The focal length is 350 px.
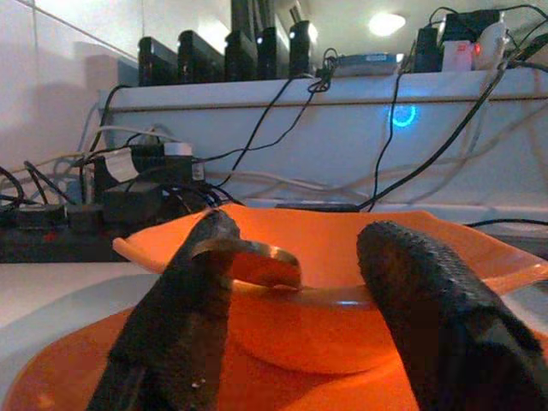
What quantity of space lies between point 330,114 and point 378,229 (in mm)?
490

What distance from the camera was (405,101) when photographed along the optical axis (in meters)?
0.535

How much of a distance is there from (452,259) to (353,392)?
10.0 centimetres

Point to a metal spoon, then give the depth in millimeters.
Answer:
(258,253), 76 millimeters

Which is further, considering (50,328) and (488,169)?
(488,169)

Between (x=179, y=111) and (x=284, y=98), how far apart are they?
0.203 meters

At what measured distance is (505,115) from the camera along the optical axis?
50.1 cm

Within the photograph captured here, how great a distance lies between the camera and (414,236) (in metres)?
0.082

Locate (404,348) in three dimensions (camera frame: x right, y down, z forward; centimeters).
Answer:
(2.7, 3.0, 7.2)

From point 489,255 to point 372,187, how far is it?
381 millimetres

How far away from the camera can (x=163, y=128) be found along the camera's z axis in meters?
0.650

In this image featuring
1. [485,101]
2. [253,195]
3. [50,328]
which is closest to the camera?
[50,328]

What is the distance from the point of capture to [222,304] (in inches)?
3.19

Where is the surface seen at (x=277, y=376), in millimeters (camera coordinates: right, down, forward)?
(2, 76, 152)

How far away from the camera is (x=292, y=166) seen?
0.581m

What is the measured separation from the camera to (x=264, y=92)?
574mm

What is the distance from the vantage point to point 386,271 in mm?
86

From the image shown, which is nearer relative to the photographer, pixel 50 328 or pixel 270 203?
pixel 50 328
